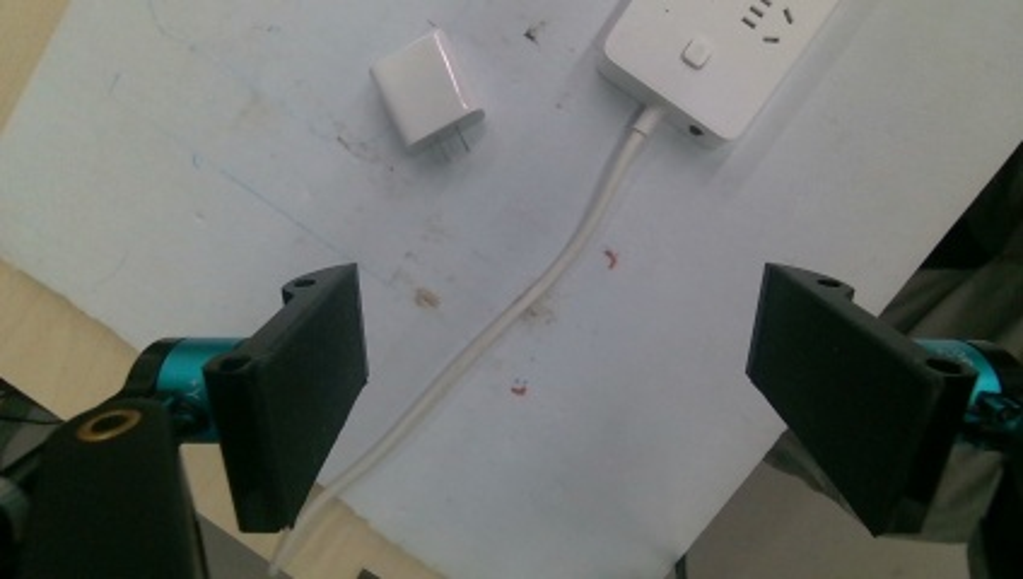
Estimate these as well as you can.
> How broad is the adapter at (428,90) (meters)?
0.044 m, roughly.
> For this image, determine the depth of the adapter at (428,90). Give it in meters.
The camera is 0.278 m from the adapter at (428,90).
